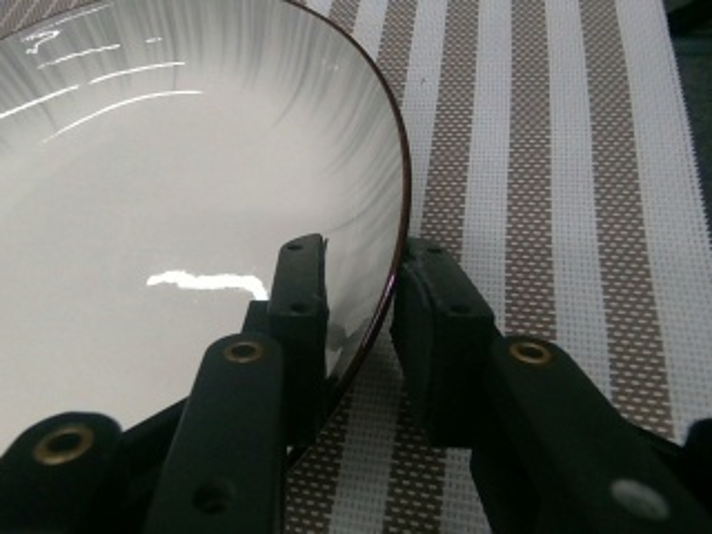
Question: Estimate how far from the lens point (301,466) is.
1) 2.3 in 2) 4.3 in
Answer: 2)

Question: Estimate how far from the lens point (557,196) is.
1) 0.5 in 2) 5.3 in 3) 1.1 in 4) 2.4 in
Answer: 2)

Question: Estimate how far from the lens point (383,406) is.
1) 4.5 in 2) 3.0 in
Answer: 1)

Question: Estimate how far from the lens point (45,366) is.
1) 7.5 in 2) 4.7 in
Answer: 2)

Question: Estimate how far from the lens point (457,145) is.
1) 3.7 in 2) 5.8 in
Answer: 2)

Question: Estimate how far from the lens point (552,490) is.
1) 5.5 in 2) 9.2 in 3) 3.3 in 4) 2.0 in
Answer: 4)

